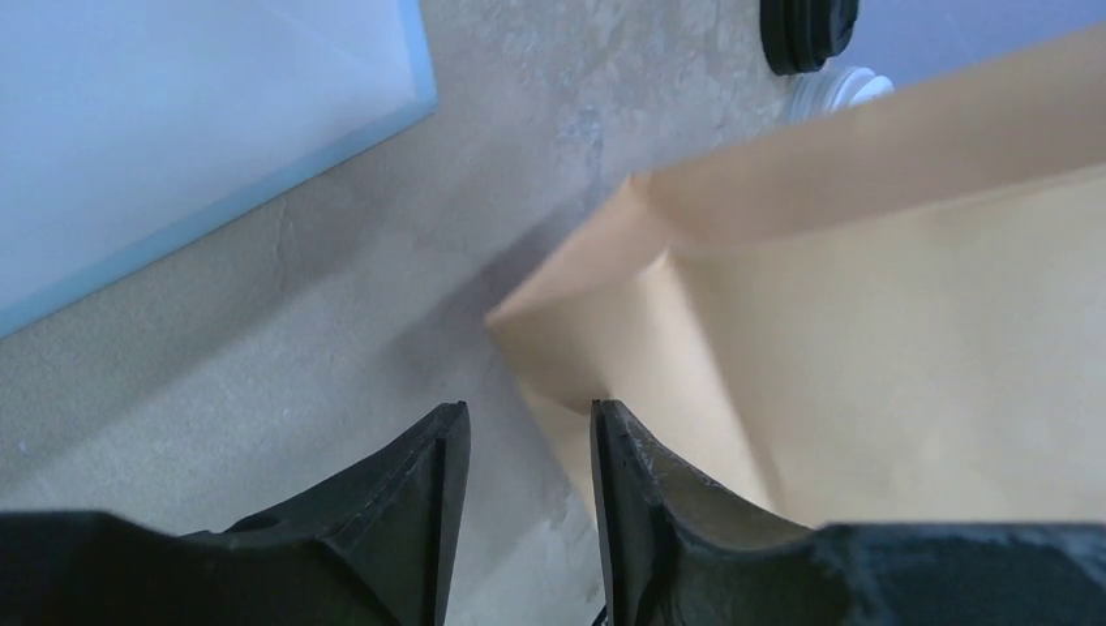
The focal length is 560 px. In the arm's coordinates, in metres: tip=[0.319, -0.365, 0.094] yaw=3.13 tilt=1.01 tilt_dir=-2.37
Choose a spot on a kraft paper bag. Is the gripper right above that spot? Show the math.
Kraft paper bag: at (823, 292)
Where the gripper would land: (369, 359)
Error right in the image: about 0.037 m
Error up in the image: about 0.033 m
Image right, in the arm's axes = (cos(yaw), sin(yaw)) = (cos(3.13), sin(3.13)) = (-1.000, 0.012)
Image up, in the arm's axes = (-sin(yaw), cos(yaw)) = (-0.012, -1.000)
Move = error right * image right + error up * image up = 0.037 * (-1.000, 0.012) + 0.033 * (-0.012, -1.000) = (-0.037, -0.033) m
Goal = tip + move = (0.319, -0.365) + (-0.037, -0.033) = (0.282, -0.398) m
Distance to move = sqrt((-0.037)^2 + (-0.033)^2) = 0.050 m
Lined up (within 0.02 m)? 0.050 >= 0.02, so no
